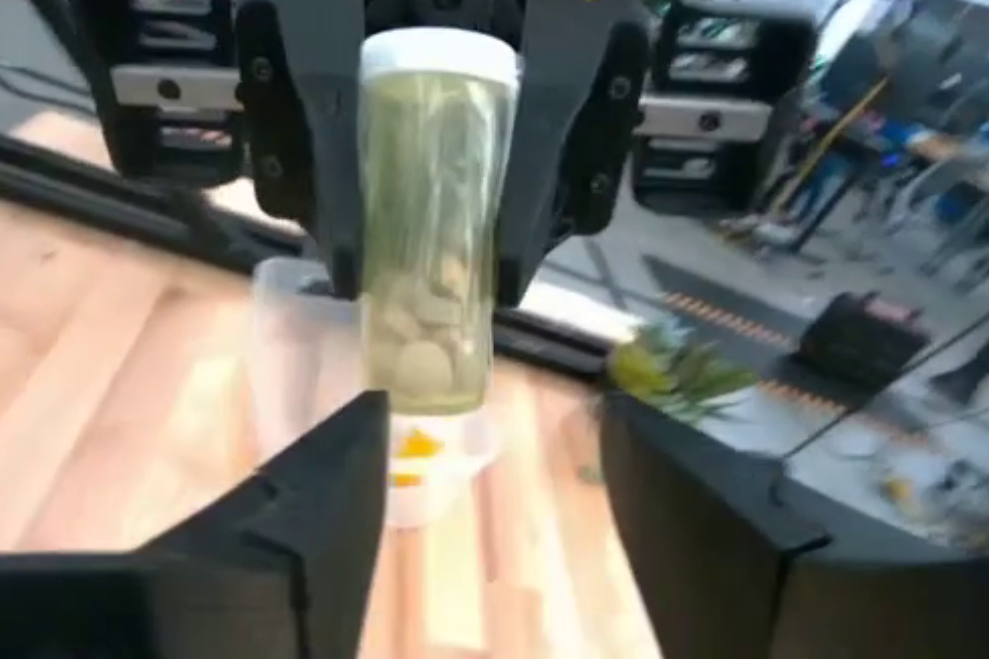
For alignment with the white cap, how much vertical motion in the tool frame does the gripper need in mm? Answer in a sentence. The vertical component of the white cap's offset from the gripper axis, in the wrist image, is 57 millimetres up.
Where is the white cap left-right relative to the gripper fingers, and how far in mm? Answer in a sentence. Laterally, the white cap lies away from the gripper tips by 7 millimetres to the left.
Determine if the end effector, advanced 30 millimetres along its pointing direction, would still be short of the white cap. Nope
